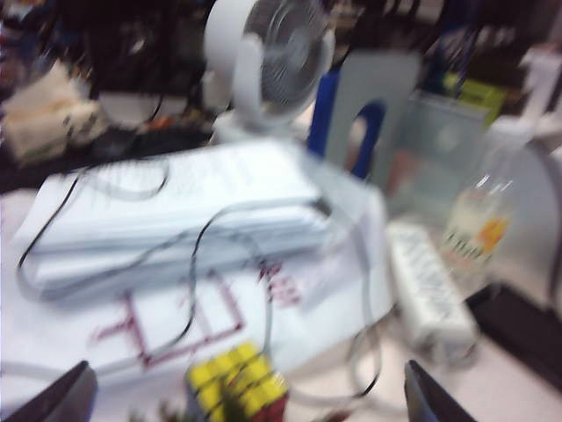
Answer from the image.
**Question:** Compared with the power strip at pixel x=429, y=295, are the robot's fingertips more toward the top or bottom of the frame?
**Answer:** The robot's fingertips are nearer the bottom of the frame than the power strip at pixel x=429, y=295.

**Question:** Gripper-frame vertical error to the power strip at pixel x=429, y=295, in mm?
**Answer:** The gripper's vertical error to the power strip at pixel x=429, y=295, expressed in its own frame, is 215 mm down.

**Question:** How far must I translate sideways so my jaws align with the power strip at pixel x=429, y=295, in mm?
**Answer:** Roughly 155 mm right for the power strip at pixel x=429, y=295.

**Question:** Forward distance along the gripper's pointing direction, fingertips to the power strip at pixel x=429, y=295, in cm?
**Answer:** About 25.3 cm, forward only.

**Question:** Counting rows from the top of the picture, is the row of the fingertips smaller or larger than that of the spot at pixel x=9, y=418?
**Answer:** The row number is smaller for the fingertips.

